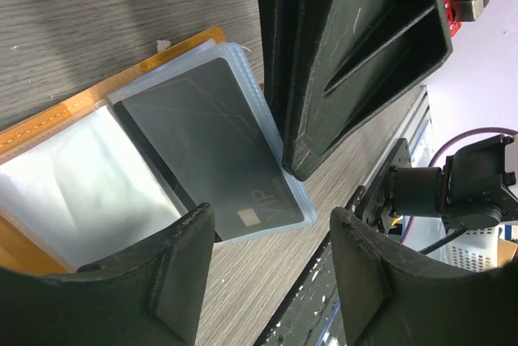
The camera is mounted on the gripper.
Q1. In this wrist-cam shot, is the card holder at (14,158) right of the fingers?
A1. No

